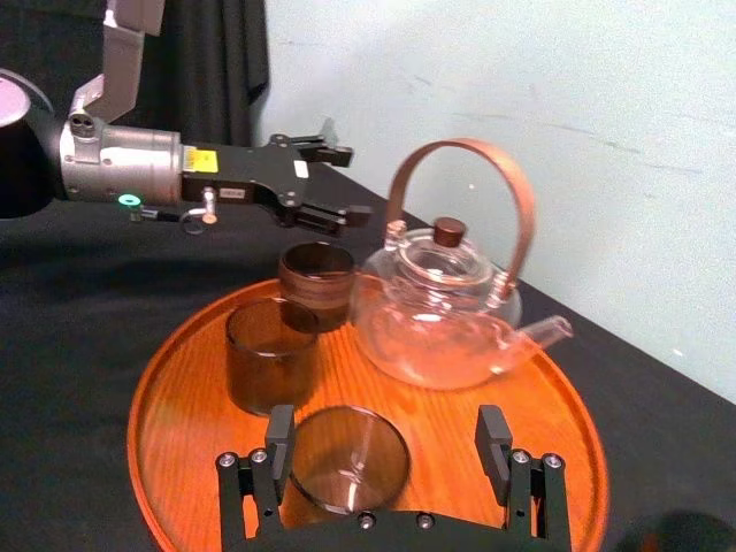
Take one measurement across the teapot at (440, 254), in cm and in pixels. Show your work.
Physical span ~ 18.8 cm
Endpoints: (412, 154), (477, 383)
Apparent span = sqrt((477 - 412)**2 + (383 - 154)**2) = 238 px
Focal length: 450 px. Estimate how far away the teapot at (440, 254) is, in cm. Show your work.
Depth = focal length * physical span / apparent span = 450 * 18.8 / 238 = 35.5 cm
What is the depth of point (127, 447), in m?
0.291
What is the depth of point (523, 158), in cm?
53.0
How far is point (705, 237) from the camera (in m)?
0.402
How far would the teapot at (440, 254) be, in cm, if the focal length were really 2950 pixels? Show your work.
Depth = focal length * physical span / apparent span = 2950 * 18.8 / 238 = 233.0 cm
